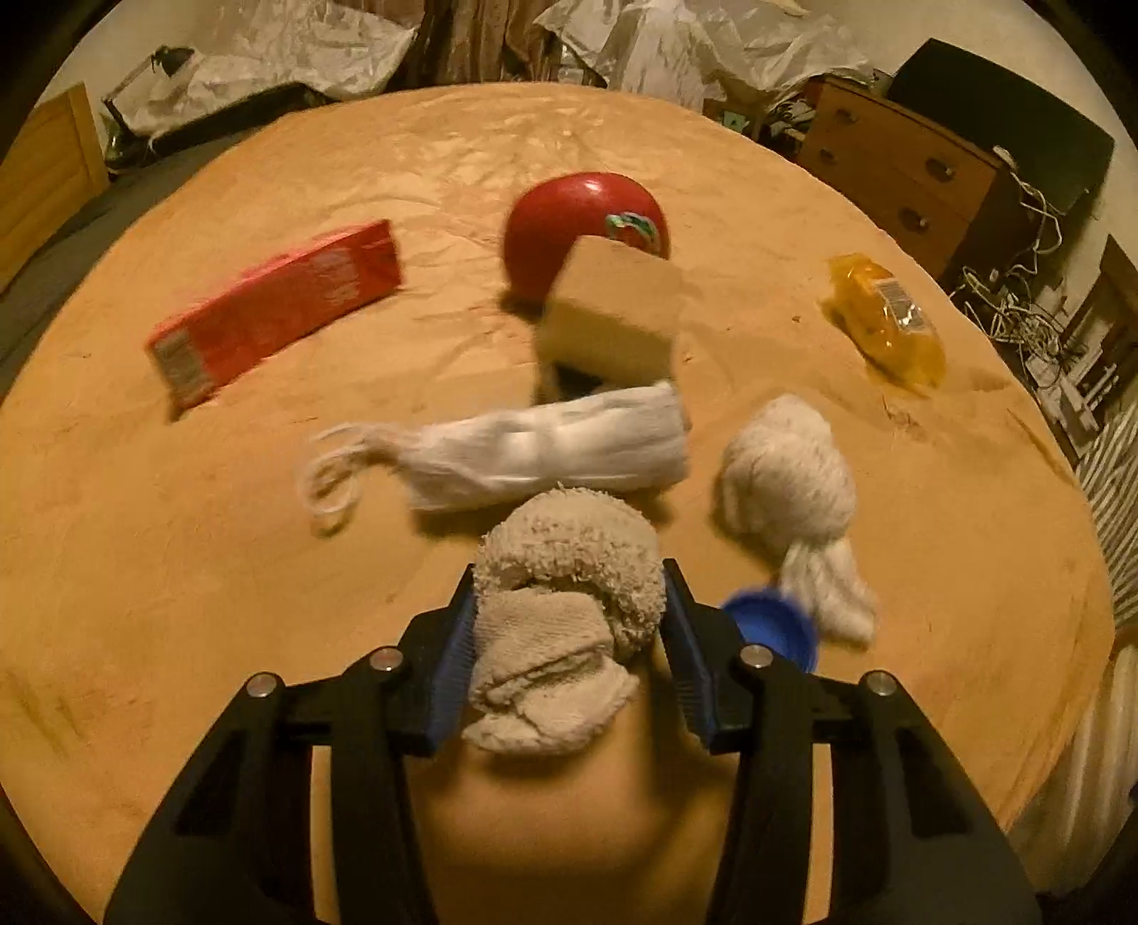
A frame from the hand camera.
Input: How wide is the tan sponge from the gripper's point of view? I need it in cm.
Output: 3.9 cm
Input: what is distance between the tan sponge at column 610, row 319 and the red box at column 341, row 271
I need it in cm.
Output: 13.3 cm
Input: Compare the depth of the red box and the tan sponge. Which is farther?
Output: the red box
